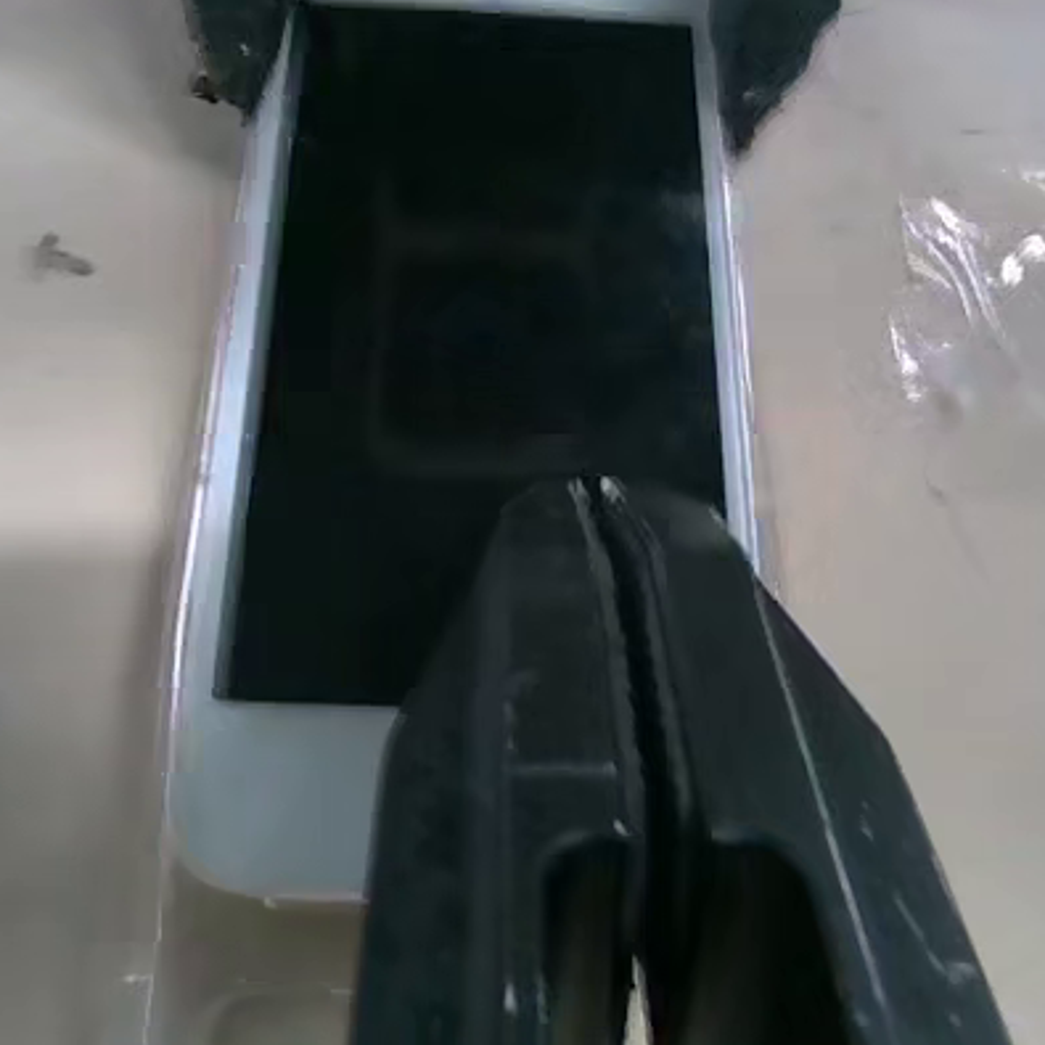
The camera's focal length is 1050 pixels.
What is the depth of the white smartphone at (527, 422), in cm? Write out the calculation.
True size ~ 5.7 cm
Edges: (212, 379), (749, 453)
Size in pixels = sqrt((749 - 212)**2 + (453 - 379)**2) = 542 px
Distance from the camera = focal length * true size / size in pixels = 1050 * 5.7 / 542 = 11.0 cm
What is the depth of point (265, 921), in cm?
9.1
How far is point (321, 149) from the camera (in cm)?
11.8
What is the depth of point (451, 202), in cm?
11.7
